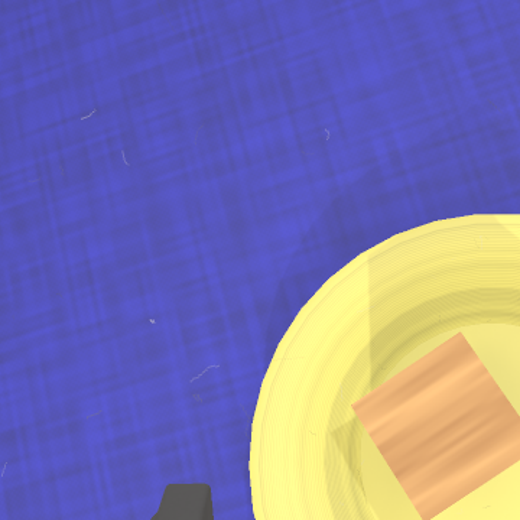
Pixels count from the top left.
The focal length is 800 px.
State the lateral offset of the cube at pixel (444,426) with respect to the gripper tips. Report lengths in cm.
1.6 cm to the right

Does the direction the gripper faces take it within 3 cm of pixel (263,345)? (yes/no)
no

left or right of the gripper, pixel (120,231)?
left

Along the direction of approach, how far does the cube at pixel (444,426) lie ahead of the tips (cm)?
7.8 cm

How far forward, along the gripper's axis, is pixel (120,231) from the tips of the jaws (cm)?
17.3 cm

